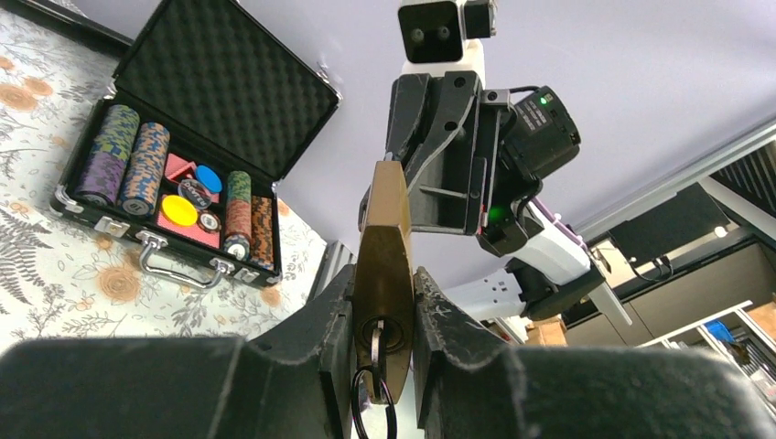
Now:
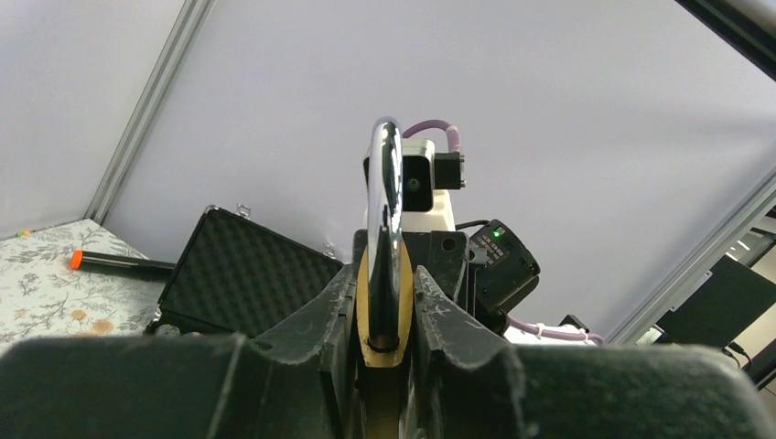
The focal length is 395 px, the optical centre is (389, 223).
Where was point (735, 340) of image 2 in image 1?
[667, 254]
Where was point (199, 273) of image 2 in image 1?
[167, 54]
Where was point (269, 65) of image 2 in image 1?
out of view
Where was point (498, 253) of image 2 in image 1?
moved
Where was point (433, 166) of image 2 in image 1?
moved
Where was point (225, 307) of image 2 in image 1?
[194, 105]
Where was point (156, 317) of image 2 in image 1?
[110, 94]
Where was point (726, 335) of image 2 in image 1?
[662, 249]
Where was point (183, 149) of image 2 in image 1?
out of view
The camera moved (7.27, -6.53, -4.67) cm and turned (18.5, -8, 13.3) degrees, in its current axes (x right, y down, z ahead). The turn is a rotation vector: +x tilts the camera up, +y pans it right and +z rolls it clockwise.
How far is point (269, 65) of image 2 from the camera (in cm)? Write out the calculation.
Same point in image 1: out of view, so can't triangulate
Estimated depth ≈ 74.7 cm
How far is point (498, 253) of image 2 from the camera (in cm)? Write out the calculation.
Same point in image 1: it moved, so can't triangulate
Estimated depth ≈ 30.2 cm
